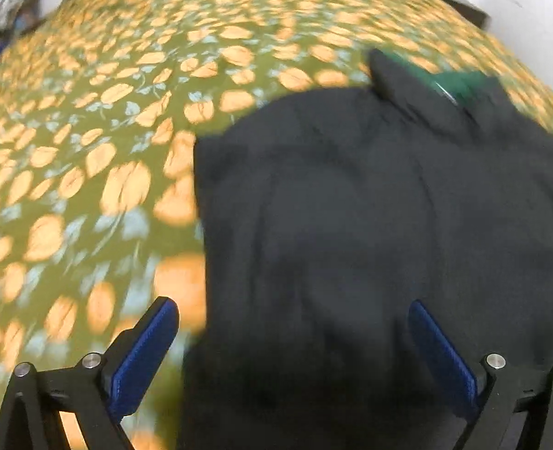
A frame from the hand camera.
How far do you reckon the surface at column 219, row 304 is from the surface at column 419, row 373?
about 111 mm

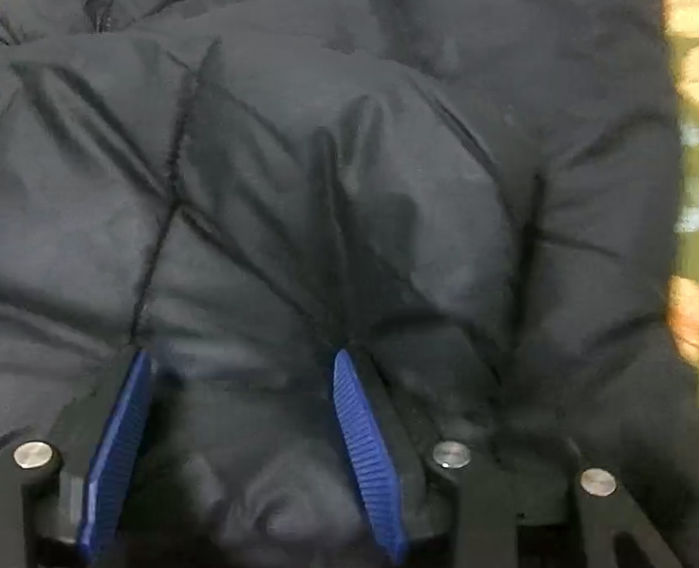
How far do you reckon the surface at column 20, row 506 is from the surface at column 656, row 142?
about 158 mm

